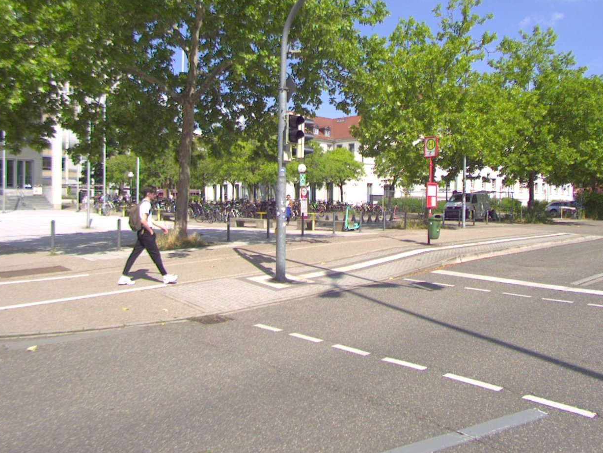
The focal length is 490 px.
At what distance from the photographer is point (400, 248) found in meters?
13.4

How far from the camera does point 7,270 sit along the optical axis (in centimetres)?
956

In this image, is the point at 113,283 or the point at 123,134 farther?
the point at 123,134

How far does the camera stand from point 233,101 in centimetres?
1639

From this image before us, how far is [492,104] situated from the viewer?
21698mm

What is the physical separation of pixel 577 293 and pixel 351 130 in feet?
59.5

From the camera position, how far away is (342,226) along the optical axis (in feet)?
70.0

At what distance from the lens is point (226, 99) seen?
17.4m

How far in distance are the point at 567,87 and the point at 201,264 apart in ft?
86.4

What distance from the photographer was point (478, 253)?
13.4m

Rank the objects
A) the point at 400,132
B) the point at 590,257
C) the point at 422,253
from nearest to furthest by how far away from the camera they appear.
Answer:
the point at 422,253 < the point at 590,257 < the point at 400,132

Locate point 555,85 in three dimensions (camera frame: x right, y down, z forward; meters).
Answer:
(15.56, -8.33, 29.54)

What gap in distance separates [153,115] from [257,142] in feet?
11.5

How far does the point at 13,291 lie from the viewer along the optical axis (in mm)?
7896

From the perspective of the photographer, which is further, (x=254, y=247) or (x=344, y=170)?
(x=344, y=170)

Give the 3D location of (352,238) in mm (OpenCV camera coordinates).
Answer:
(1631, 360, 15514)

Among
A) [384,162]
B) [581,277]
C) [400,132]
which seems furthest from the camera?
[384,162]

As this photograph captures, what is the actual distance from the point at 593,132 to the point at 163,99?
86.3ft

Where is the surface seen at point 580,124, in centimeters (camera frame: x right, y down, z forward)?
(1762, -619, 3053)

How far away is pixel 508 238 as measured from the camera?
55.5ft

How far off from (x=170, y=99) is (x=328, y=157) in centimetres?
2435

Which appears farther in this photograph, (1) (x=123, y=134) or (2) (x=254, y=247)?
(1) (x=123, y=134)

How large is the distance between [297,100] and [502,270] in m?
7.68
